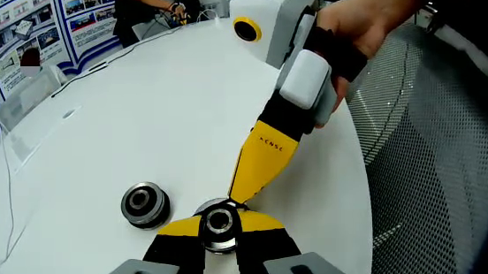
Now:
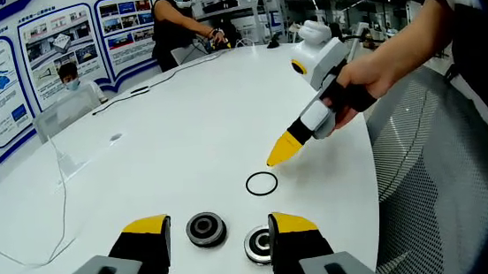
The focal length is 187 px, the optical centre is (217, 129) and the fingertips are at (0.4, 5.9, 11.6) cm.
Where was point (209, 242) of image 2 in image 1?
[147, 221]
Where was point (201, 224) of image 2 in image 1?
[136, 197]
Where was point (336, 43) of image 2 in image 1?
out of view
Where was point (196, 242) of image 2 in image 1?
[133, 222]
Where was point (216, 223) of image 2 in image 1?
[154, 195]
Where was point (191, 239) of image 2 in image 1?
[127, 219]
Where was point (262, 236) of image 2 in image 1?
[214, 214]
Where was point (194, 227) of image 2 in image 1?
[129, 202]
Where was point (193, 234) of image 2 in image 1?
[128, 211]
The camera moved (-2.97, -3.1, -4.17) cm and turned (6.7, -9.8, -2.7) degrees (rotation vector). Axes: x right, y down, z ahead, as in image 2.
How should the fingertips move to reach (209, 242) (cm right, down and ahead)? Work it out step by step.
Same point in image 1: (147, 221)
Lens distortion: too large to triangulate
Depth ≈ 16.8 cm
Right of the camera ≈ -0.8 cm
Down from the camera ≈ 11.7 cm
From the fingertips = (right, down, depth) − fingertips = (-0.8, 11.7, 16.8) − (0.4, 5.9, 11.6) = (-1.2, 5.8, 5.2) cm
Between the fingers? no
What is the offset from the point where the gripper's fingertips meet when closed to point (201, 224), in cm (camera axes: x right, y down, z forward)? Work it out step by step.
Same point in image 1: (136, 197)
Lens distortion: too large to triangulate
Depth ≈ 18.7 cm
Right of the camera ≈ -1.8 cm
Down from the camera ≈ 10.5 cm
From the fingertips = (right, down, depth) − fingertips = (-1.8, 10.5, 18.7) − (0.4, 5.9, 11.6) = (-2.2, 4.6, 7.1) cm
Between the fingers? no
